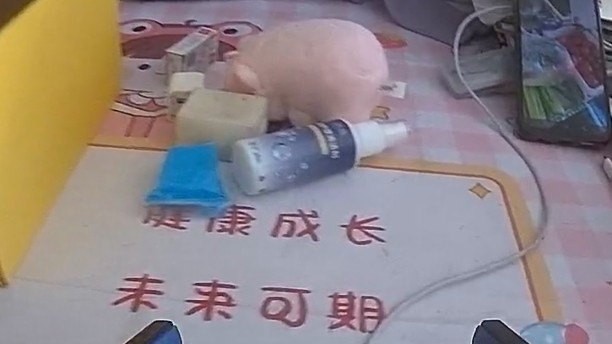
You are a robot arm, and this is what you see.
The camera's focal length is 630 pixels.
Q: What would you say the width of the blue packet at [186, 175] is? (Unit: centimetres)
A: Approximately 4.0 cm.
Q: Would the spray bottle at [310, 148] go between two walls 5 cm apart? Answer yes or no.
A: Yes
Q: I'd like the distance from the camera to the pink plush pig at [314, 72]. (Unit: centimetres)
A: That's 40.2 cm.
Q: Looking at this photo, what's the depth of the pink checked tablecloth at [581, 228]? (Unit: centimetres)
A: That's 38.0 cm.
